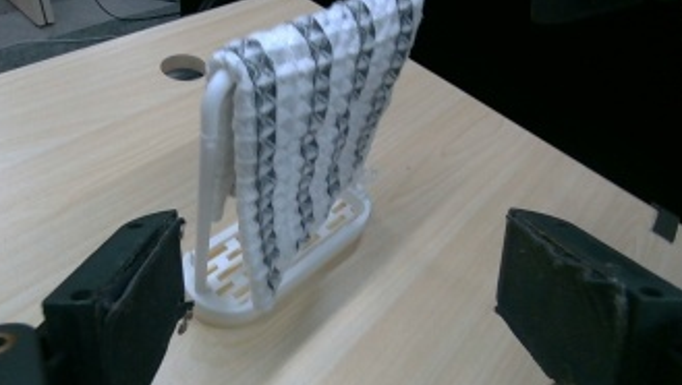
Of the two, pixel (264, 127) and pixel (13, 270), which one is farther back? Pixel (13, 270) is the more distant one.
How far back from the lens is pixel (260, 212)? Its depth is about 20.5 cm.
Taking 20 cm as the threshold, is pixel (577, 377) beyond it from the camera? No
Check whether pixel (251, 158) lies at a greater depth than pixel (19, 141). No
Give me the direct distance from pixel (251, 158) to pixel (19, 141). It comes to 29.3 cm.
